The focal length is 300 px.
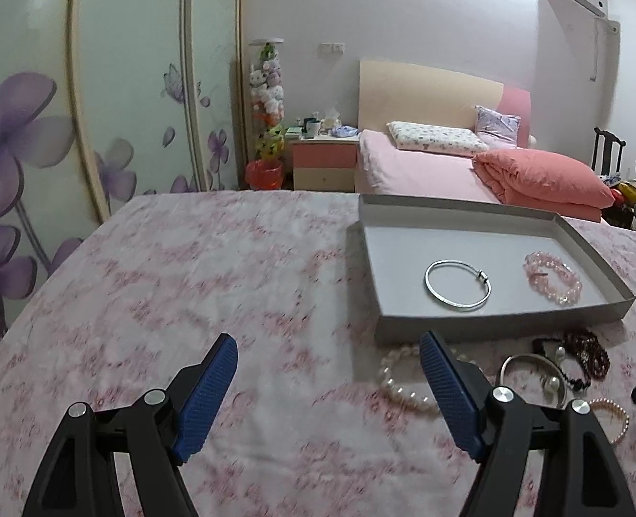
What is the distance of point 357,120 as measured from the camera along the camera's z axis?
2017 mm

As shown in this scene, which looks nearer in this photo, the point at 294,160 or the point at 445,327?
the point at 445,327

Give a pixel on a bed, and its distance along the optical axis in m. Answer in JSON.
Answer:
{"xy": [425, 172], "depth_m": 1.408}

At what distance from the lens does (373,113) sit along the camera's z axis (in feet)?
6.46

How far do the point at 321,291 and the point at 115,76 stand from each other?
1044 mm

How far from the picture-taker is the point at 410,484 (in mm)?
128

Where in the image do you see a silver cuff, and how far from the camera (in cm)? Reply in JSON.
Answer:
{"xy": [527, 364], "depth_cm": 18.7}

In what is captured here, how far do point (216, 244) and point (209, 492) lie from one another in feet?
0.87

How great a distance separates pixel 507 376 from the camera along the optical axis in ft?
0.60

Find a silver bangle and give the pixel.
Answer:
(458, 283)

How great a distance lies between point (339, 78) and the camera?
1.90 meters

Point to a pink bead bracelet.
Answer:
(553, 277)

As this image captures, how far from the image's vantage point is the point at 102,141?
715mm

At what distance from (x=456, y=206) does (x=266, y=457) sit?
0.36 m

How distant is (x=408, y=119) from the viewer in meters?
1.97

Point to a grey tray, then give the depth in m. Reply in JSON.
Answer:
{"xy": [497, 331], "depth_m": 0.202}

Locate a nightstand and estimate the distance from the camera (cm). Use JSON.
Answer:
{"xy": [326, 162], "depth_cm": 193.8}

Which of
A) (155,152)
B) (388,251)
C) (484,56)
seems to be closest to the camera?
(388,251)

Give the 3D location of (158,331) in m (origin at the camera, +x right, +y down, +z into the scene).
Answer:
(-0.138, 0.062, 0.223)

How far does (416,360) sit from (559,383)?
0.13 meters

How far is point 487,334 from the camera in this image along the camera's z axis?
0.670 feet

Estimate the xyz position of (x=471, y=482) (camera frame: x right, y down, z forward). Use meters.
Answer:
(0.091, 0.136, 0.122)
